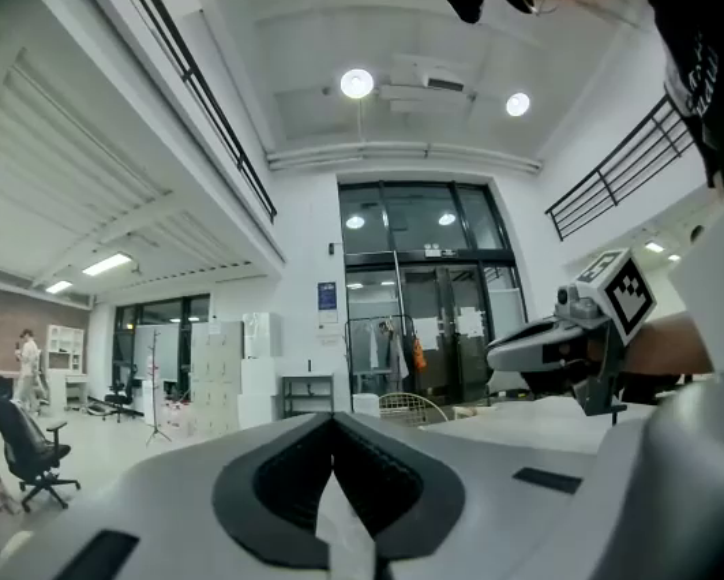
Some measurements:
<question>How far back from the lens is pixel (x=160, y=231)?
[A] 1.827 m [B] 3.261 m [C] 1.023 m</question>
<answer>A</answer>
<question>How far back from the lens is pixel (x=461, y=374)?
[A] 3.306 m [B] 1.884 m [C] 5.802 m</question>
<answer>A</answer>
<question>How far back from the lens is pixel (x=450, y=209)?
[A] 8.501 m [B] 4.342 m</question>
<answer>B</answer>
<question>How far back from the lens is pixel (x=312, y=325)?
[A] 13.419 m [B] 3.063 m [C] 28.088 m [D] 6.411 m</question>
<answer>B</answer>
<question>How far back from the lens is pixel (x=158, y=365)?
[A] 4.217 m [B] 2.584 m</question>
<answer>B</answer>
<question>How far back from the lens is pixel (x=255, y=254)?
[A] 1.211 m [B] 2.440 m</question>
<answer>B</answer>
